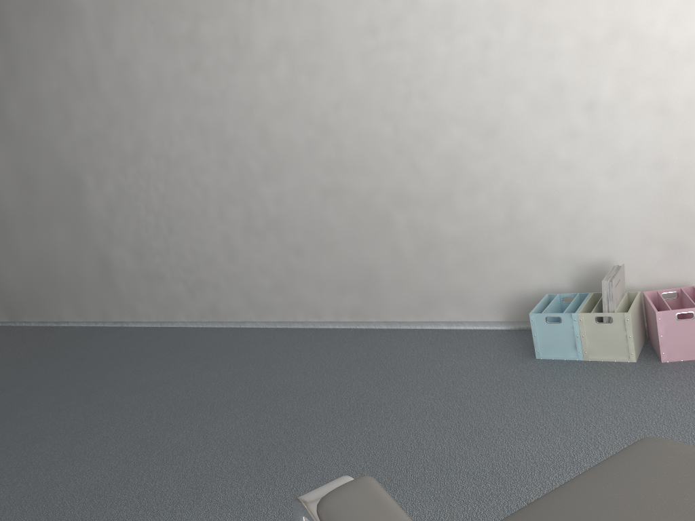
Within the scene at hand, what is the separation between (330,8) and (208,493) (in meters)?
2.20

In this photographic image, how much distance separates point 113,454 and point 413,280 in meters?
1.58

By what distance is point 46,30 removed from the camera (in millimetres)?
4143

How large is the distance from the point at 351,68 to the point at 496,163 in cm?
85

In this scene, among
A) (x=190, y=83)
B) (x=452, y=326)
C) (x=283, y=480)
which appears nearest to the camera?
(x=283, y=480)

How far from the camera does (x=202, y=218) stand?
3799mm

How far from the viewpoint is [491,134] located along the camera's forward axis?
2621 mm

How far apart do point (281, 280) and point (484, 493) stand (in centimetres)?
214

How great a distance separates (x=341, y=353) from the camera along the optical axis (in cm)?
297

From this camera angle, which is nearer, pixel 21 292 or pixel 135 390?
pixel 135 390

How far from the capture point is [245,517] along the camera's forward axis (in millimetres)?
1773

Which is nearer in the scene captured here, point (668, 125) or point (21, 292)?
point (668, 125)

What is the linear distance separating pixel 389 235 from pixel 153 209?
1825mm

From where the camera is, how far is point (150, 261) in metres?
4.22

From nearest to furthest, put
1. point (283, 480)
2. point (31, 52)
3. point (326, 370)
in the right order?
point (283, 480) → point (326, 370) → point (31, 52)

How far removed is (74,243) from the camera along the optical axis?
469 cm

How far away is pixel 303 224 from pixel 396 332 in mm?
796

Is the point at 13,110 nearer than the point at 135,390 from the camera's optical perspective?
No

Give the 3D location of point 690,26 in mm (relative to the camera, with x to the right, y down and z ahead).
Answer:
(1207, -822, 2117)

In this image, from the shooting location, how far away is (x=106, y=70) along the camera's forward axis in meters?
3.91

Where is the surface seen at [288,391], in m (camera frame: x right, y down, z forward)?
(-0.26, 0.57, 2.65)

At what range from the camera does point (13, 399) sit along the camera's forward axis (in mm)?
3388

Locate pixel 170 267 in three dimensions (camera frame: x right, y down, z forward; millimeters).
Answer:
(-1214, 49, 4117)
